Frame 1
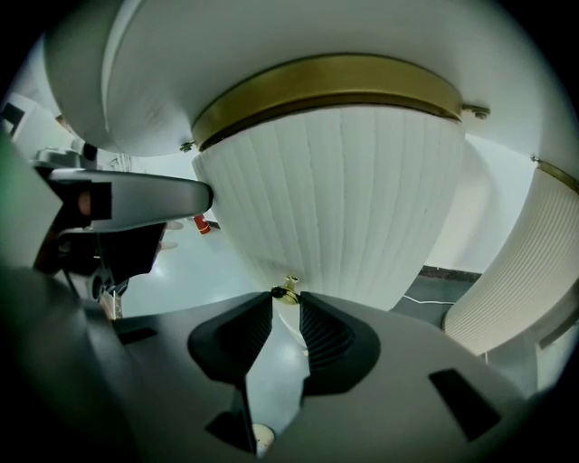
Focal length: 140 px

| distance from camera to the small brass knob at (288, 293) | 4.2 inches |
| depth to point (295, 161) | 2.5 inches |
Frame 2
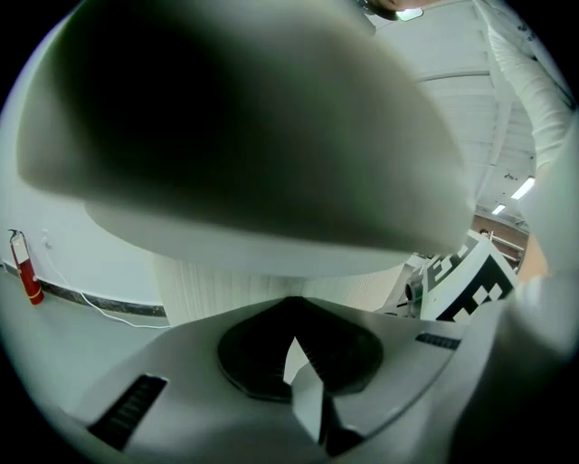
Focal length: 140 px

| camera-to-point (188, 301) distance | 4.3 inches |
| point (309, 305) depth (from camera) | 3.7 inches |
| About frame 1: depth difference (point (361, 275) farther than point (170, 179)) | 1.5 inches |
